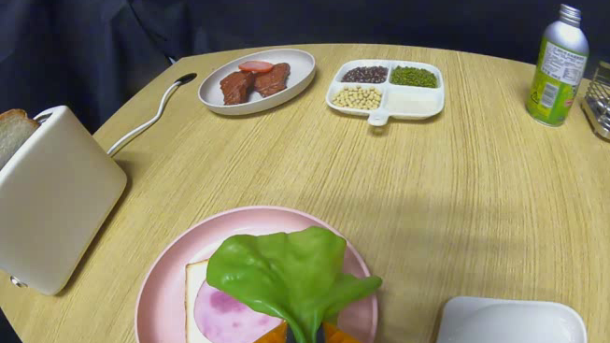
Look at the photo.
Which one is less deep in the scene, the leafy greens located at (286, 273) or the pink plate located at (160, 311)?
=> leafy greens
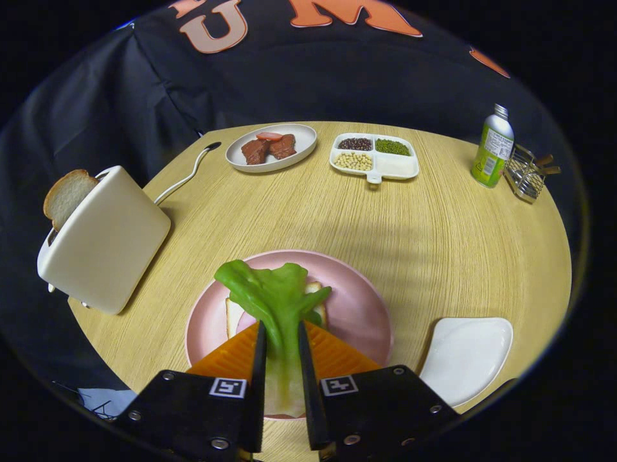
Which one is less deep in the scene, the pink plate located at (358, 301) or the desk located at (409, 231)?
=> pink plate
